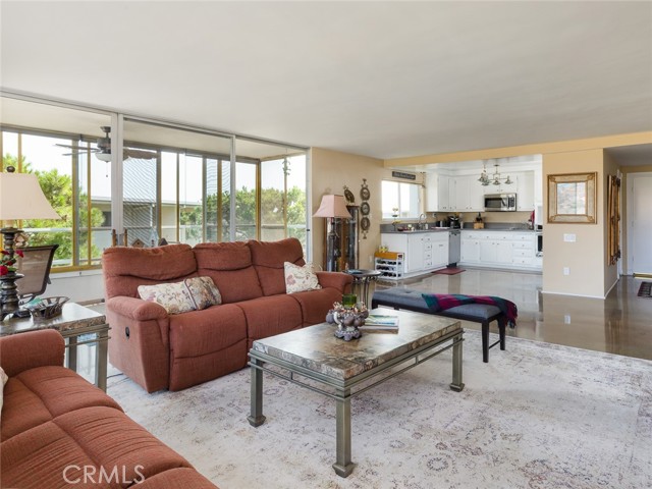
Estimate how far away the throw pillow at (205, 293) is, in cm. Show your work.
Endpoints: (197, 276), (211, 306)
Real span ≈ 28.0 cm
Span in the image = √((211 - 197)² + (306 - 276)²) = 33 px
Focal length ≈ 410 px
Depth = focal length × real span / span in the image = 410 × 28.0 / 33 = 347.9 cm
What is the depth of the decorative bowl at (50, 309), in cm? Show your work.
Endpoints: (27, 305), (68, 300)
Real span ≈ 23.4 cm
Span in the image = √((68 - 27)² + (305 - 300)²) = 41 px
Depth = focal length × real span / span in the image = 410 × 23.4 / 41 = 234.0 cm
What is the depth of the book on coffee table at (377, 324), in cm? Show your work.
Endpoints: (361, 327), (399, 327)
Real span ≈ 25.4 cm
Span in the image = 399 - 361 = 38 px
Depth = focal length × real span / span in the image = 410 × 25.4 / 38 = 274.1 cm
